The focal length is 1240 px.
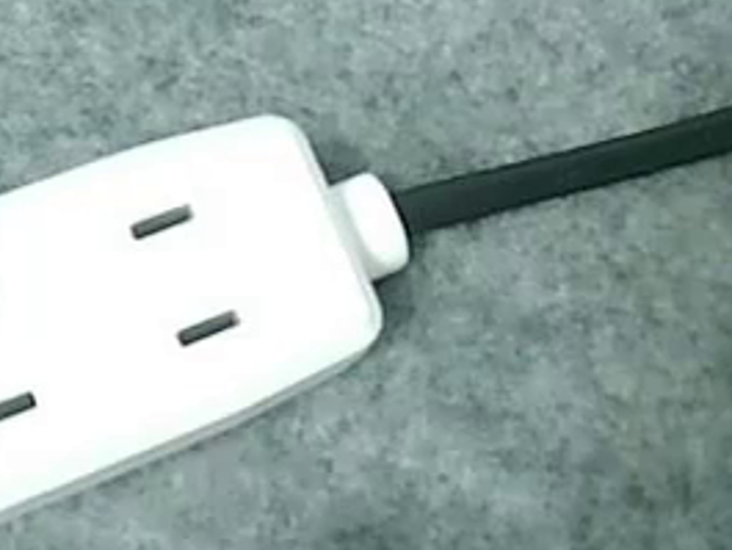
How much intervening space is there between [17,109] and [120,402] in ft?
0.147

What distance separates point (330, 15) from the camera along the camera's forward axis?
156 mm

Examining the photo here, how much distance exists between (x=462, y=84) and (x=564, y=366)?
0.037m

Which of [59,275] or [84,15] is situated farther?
[84,15]

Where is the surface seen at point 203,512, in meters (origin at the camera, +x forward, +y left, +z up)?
(0.143, 0.019, -0.028)

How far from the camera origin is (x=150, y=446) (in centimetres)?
12.5

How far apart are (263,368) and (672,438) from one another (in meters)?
0.054

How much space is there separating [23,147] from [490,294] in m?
0.058

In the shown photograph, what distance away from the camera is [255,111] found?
0.504 ft

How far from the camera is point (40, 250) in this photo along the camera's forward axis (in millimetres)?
126

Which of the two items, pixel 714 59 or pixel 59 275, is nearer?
pixel 59 275

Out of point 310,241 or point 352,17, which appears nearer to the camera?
point 310,241

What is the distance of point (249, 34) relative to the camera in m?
0.155

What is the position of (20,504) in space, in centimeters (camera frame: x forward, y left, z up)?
(12.4, 3.5, -2.3)

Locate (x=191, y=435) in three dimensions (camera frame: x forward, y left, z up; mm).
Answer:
(130, 18, -17)

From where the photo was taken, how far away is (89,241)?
0.127 meters

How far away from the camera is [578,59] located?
15.8cm

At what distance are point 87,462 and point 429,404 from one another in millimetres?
44

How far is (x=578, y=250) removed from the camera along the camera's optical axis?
15.4 centimetres

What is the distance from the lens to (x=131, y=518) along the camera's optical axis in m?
0.143
